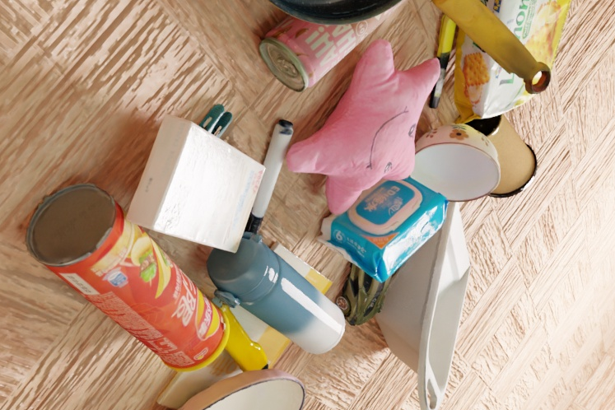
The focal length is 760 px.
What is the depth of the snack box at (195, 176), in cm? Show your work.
Opposite edges: (145, 166), (253, 204)
Physical size across the view ≈ 9.4 cm
Apparent size = √((253 - 145)² + (204 - 166)²) = 114 px
Distance from the camera = focal length · physical size / apparent size = 760 · 9.4 / 114 = 62.7 cm
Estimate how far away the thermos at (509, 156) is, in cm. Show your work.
Opposite edges: (492, 116), (518, 193)
Physical size across the view ≈ 10.8 cm
Apparent size = √((518 - 492)² + (193 - 116)²) = 81 px
Distance from the camera = focal length · physical size / apparent size = 760 · 10.8 / 81 = 101.3 cm
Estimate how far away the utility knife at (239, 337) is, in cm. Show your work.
Opposite edges: (212, 299), (267, 369)
Physical size across the view ≈ 9.4 cm
Apparent size = √((267 - 212)² + (369 - 299)²) = 89 px
Distance from the camera = focal length · physical size / apparent size = 760 · 9.4 / 89 = 80.3 cm
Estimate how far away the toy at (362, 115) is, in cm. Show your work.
Opposite edges: (438, 60), (327, 204)
Physical size across the view ≈ 18.8 cm
Apparent size = √((438 - 327)² + (204 - 60)²) = 182 px
Distance from the camera = focal length · physical size / apparent size = 760 · 18.8 / 182 = 78.5 cm
